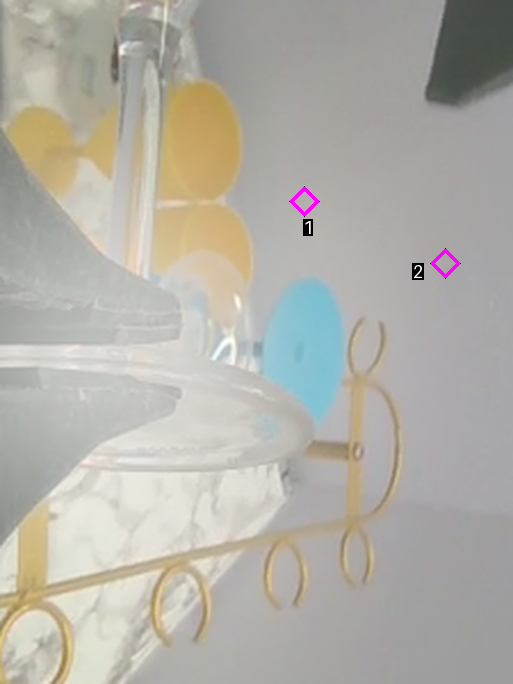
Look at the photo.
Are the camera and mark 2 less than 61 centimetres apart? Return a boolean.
false

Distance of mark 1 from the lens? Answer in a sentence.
It's about 93.4 centimetres away.

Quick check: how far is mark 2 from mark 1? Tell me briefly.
Estimated: 16.2 centimetres.

